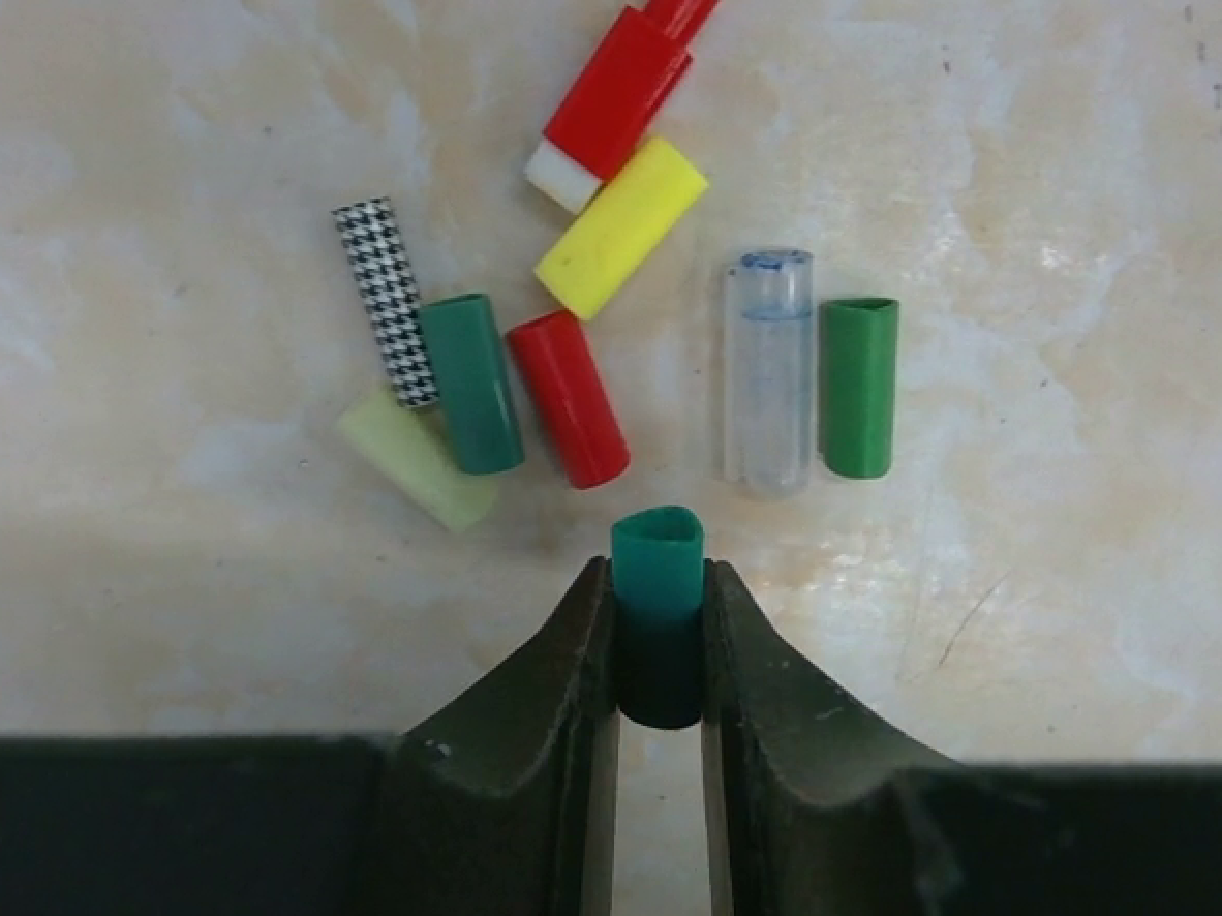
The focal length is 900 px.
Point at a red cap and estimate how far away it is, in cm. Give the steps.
Position in the image: (546, 342)
Edges: (538, 318), (604, 483)
Apparent span = sqrt((604 - 538)^2 + (483 - 318)^2) = 178 px
Actual span ≈ 3.1 cm
Depth = focal length * actual span / apparent span = 900 * 3.1 / 178 = 15.7 cm
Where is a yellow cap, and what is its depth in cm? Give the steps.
Position in the image: (656, 187)
Edges: (558, 298), (683, 155)
Apparent span = sqrt((683 - 558)^2 + (298 - 155)^2) = 190 px
Actual span ≈ 3.0 cm
Depth = focal length * actual span / apparent span = 900 * 3.0 / 190 = 14.2 cm
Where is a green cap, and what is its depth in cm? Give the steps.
Position in the image: (857, 321)
Edges: (853, 478), (860, 298)
Apparent span = sqrt((860 - 853)^2 + (478 - 298)^2) = 180 px
Actual span ≈ 3.1 cm
Depth = focal length * actual span / apparent span = 900 * 3.1 / 180 = 15.5 cm
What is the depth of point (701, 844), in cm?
19.6
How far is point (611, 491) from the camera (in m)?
0.170
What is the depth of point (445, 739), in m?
0.077
